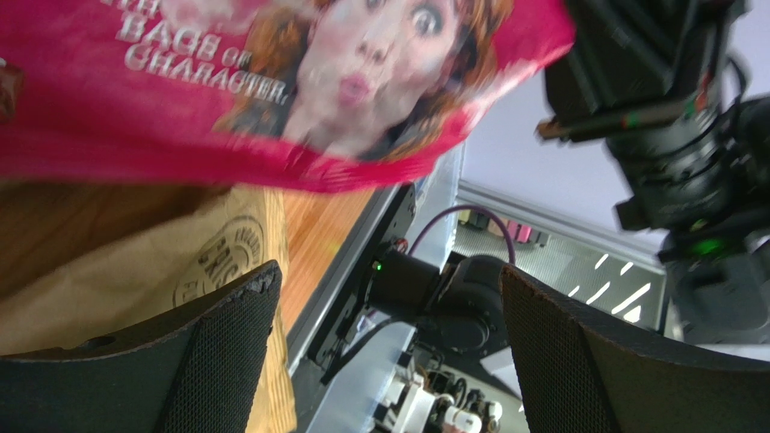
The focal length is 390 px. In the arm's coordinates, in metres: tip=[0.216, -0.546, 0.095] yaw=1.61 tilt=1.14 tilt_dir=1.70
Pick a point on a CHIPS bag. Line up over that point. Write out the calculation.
CHIPS bag: at (156, 124)
Spot straight below the gripper: (280, 229)
Offset right in the picture ≈ -0.027 m
Offset up in the picture ≈ 0.064 m
Picture right, in the arm's axes = (cos(yaw), sin(yaw)) = (cos(1.61), sin(1.61)) = (-0.039, 0.999)
Picture up, in the arm's axes = (-sin(yaw), cos(yaw)) = (-0.999, -0.039)
Move = offset right · picture right + offset up · picture up = -0.027 · (-0.039, 0.999) + 0.064 · (-0.999, -0.039) = (-0.063, -0.029) m
Goal = tip + move = (0.216, -0.546) + (-0.063, -0.029) = (0.153, -0.575) m
Distance to move = √((-0.063)² + (-0.029)²) = 0.069 m
Lined up before the move (within 0.02 m)? 0.069 ≥ 0.02, so no
